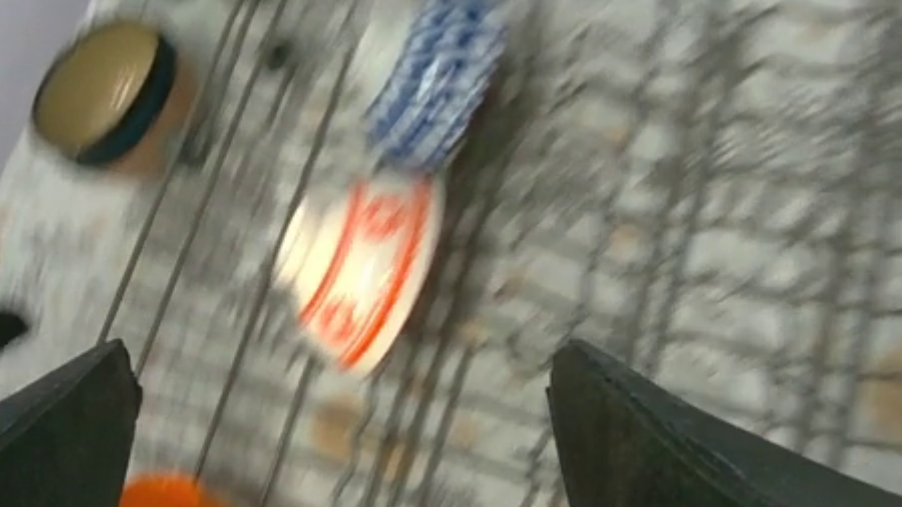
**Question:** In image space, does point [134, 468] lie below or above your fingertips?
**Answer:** Below

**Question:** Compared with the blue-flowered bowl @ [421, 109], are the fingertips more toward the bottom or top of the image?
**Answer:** Bottom

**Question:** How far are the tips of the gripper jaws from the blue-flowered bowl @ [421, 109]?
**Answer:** About 0.313 meters

